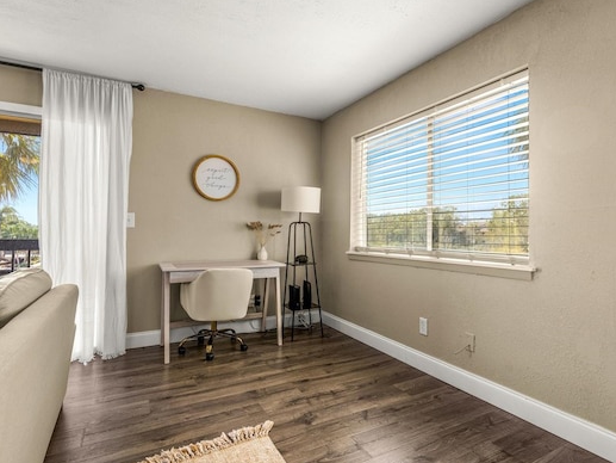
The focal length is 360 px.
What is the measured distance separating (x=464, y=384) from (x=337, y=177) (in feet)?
7.91

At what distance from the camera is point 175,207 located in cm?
359

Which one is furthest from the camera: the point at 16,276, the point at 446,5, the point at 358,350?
the point at 358,350

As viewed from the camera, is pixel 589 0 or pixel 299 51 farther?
pixel 299 51

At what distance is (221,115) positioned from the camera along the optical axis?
3773 millimetres

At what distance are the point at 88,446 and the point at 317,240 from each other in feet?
9.55

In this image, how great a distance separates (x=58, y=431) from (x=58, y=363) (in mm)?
480

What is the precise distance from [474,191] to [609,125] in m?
0.82

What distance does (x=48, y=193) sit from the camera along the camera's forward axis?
3.01m

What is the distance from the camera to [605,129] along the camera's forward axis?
5.65 feet

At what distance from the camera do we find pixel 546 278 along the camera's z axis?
197 centimetres

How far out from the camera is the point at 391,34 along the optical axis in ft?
7.92

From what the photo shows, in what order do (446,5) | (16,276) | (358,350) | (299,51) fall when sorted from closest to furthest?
(16,276) < (446,5) < (299,51) < (358,350)

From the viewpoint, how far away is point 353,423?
6.60 ft

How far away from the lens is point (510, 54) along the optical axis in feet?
7.13

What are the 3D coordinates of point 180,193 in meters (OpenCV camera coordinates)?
(-1.25, -0.37, 3.60)

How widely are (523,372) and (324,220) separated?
2603 mm

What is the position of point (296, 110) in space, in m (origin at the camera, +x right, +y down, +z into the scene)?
(-0.12, -1.33, 3.99)

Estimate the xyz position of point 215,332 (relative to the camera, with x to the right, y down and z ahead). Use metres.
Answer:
(-0.83, 0.91, 3.23)

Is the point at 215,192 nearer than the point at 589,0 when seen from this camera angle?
No

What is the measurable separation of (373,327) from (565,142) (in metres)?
2.17

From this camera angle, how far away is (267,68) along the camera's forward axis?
9.81ft
